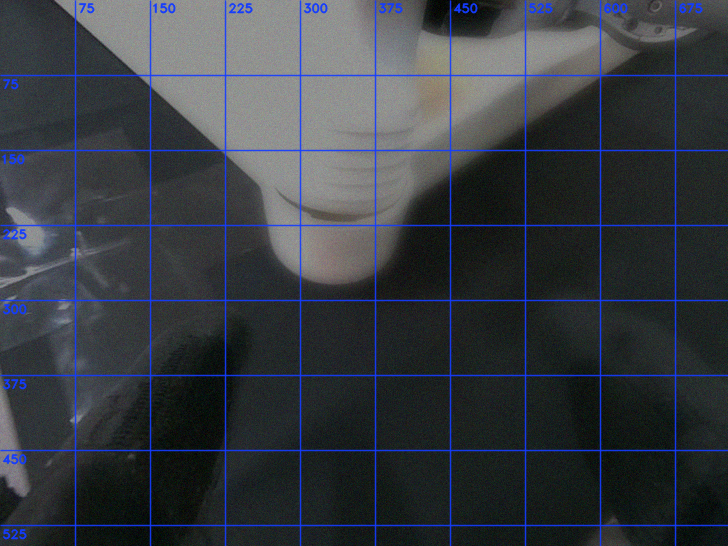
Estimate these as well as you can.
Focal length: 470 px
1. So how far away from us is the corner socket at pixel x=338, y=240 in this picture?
177 millimeters
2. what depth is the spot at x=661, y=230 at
261 millimeters
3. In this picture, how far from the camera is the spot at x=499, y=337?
204 millimeters
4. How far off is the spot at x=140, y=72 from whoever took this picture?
282 millimeters
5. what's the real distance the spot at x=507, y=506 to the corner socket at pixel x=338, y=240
113 millimeters
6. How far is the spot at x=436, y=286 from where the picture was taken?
216 millimeters
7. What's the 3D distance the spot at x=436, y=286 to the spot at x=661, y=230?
146 millimeters
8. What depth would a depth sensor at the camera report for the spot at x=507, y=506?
163 millimeters
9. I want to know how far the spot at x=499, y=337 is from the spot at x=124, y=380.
165 millimeters
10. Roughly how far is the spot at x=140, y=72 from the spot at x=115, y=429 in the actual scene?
285 millimeters
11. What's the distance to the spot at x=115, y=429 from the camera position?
61 millimeters
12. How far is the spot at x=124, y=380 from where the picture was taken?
71 millimeters
